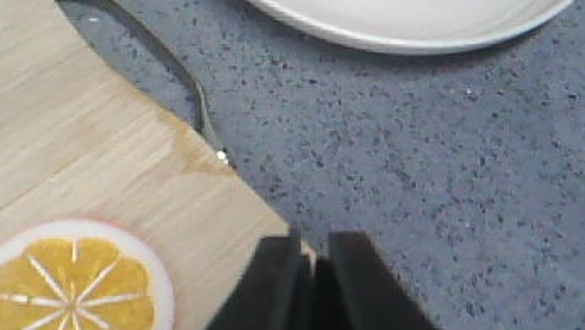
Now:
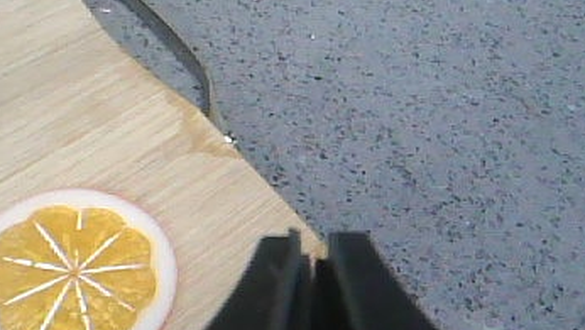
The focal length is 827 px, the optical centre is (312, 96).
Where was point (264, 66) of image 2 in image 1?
[257, 72]
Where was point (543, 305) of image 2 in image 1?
[545, 305]
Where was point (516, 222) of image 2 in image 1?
[517, 221]
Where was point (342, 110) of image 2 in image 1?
[337, 114]
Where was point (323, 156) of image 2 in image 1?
[320, 164]
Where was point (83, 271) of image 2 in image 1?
[80, 304]
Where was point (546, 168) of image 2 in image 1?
[547, 163]
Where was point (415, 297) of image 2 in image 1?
[416, 303]
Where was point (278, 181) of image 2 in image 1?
[275, 193]
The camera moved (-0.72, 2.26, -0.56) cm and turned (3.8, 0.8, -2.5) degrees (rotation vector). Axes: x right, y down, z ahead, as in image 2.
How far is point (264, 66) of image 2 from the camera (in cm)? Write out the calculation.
In image 1: (257, 72)
Lens distortion: small
With the camera's turn undone = (257, 72) rotated by (-3.8, -0.8, 2.5) degrees = (245, 124)
Disparity in y = 124 - 66 = 58 px
Pixels from centre = 124 - 96 = 28 px
Depth = (focal length * move down - pixels from centre * move ahead) / disparity = (827 * 2.26 - 28 * (-0.56)) / 58 = (1869.02 - (-15.68)) / 58 = 1884.7 / 58 = 32.5 cm
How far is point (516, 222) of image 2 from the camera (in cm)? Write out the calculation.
In image 1: (517, 221)
Lens distortion: small
With the camera's turn undone = (517, 221) rotated by (-3.8, -0.8, 2.5) degrees = (500, 286)
Disparity in y = 286 - 222 = 64 px
Pixels from centre = 286 - 96 = 190 px
Depth = (focal length * move down - pixels from centre * move ahead) / disparity = (827 * 2.26 - 190 * (-0.56)) / 64 = (1869.02 - (-106.4)) / 64 = 1975.42 / 64 = 30.9 cm
